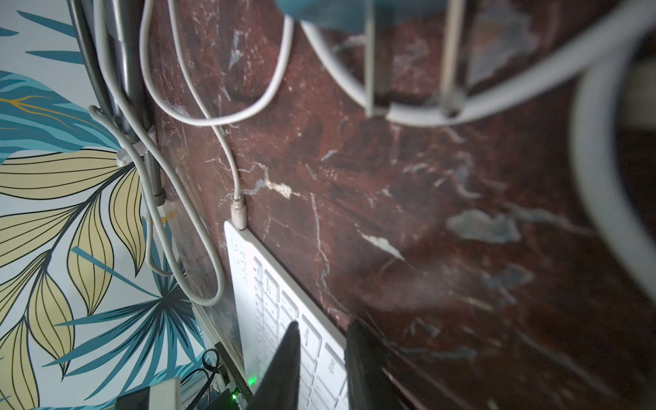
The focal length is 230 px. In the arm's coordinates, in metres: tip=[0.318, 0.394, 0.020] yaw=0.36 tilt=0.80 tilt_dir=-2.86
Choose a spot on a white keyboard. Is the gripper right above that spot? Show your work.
White keyboard: pixel (272, 301)
Going straight down, the gripper lands at: (339, 318)
Error right in the picture: about -0.049 m
Error up in the picture: about -0.023 m (measured in the arm's xy plane; from this camera angle, the point appears above the landing spot)
Picture right, in the arm's axes = (cos(yaw), sin(yaw)) = (cos(0.36), sin(0.36)) = (0.936, 0.352)
Picture up, in the arm's axes = (-sin(yaw), cos(yaw)) = (-0.352, 0.936)
Move = error right * picture right + error up * picture up = -0.049 * (0.936, 0.352) + (-0.023) * (-0.352, 0.936) = (-0.038, -0.039) m
Goal = tip + move = (0.318, 0.394) + (-0.038, -0.039) = (0.280, 0.355) m
Length of the move = sqrt((-0.038)^2 + (-0.039)^2) = 0.054 m
Lined up (within 0.02 m)? 0.054 >= 0.02, so no
